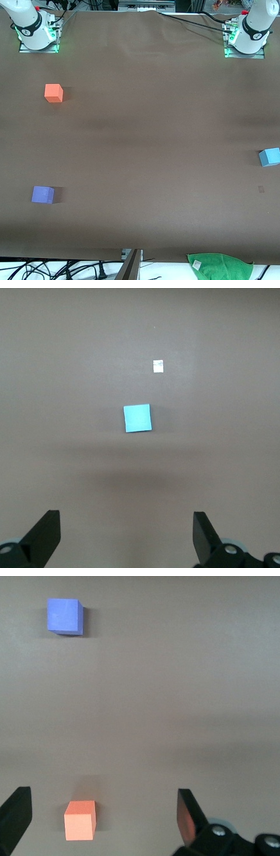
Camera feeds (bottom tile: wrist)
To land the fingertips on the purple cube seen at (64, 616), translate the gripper 10.0 cm left, 18.9 cm up and 34.5 cm forward.
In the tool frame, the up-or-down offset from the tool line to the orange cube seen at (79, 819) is 24.2 cm down.
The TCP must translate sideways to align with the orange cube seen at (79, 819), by 8.1 cm left.
